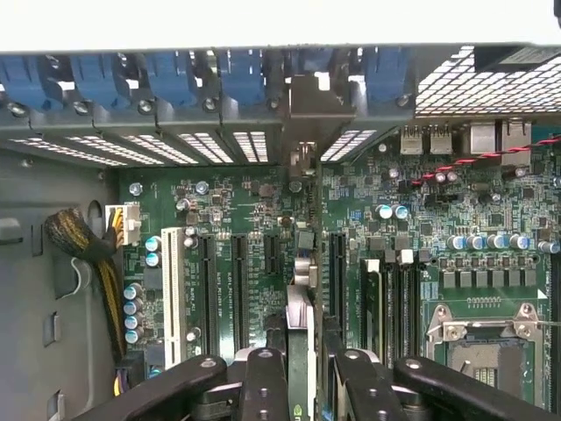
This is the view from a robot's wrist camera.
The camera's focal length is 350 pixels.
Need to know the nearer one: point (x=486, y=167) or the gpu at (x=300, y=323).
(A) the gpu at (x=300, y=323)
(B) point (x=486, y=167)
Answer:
A
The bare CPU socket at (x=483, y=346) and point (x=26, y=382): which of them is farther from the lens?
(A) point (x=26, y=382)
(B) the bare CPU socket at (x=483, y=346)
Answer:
B
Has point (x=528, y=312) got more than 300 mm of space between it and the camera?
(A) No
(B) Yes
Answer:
A
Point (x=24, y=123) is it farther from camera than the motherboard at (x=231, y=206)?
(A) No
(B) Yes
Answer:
A
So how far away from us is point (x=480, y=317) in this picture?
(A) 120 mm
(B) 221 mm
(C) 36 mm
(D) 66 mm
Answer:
B
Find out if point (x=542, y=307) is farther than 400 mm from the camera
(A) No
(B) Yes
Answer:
A
